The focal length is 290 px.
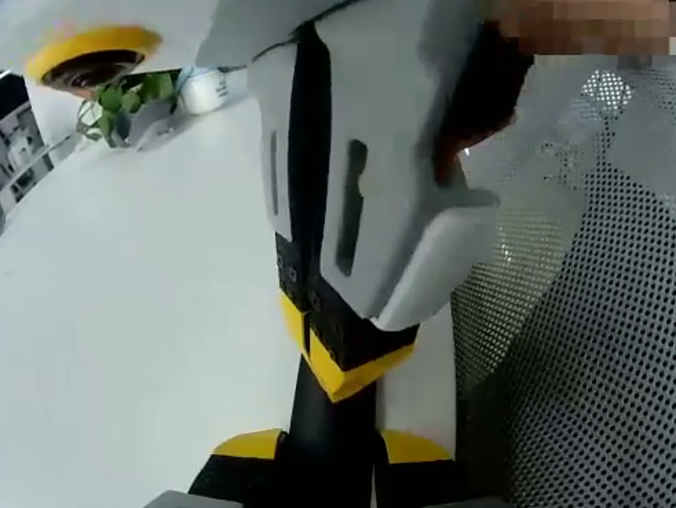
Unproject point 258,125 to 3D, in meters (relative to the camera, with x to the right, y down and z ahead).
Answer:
(-0.125, -0.207, 0.422)

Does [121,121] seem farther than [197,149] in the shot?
Yes

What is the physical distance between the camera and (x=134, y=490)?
0.283 feet

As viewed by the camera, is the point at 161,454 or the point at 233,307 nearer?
the point at 161,454

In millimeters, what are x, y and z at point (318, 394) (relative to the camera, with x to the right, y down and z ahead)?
(-8, 61, 116)

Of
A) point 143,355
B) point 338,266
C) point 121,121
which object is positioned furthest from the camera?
point 121,121

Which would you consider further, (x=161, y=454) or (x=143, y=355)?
(x=143, y=355)

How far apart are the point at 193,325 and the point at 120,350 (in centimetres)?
6.2

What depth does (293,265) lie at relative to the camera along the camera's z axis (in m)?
0.09

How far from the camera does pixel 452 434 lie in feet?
0.37

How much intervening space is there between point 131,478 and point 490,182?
297 millimetres

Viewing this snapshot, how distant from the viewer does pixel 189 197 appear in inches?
10.95

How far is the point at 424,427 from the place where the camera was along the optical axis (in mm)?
116

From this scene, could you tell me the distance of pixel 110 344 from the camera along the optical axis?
0.502ft

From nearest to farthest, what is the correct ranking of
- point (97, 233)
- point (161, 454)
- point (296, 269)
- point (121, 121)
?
point (296, 269) < point (161, 454) < point (97, 233) < point (121, 121)

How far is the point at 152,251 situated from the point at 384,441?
0.24 meters

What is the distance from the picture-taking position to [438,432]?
0.371 feet

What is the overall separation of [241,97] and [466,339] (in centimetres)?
71.2

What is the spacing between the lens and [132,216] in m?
0.27

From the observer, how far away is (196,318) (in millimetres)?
169

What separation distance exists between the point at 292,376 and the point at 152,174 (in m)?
0.36

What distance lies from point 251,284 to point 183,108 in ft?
1.93

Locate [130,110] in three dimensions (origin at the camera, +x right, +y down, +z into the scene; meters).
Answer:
(-0.418, -0.309, 0.429)
